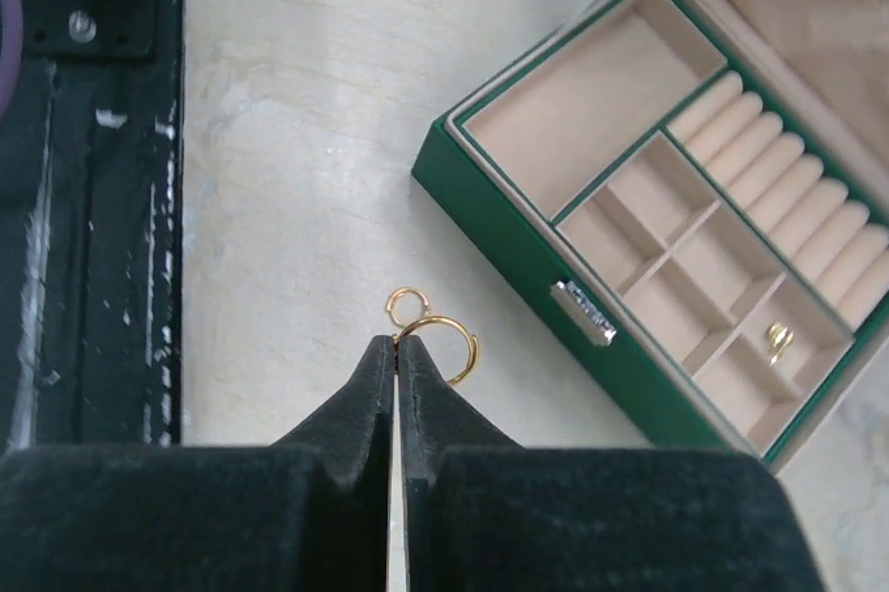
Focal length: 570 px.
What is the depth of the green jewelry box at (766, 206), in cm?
28.8
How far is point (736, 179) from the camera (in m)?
0.29
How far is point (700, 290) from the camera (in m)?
0.27
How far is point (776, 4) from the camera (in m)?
0.30
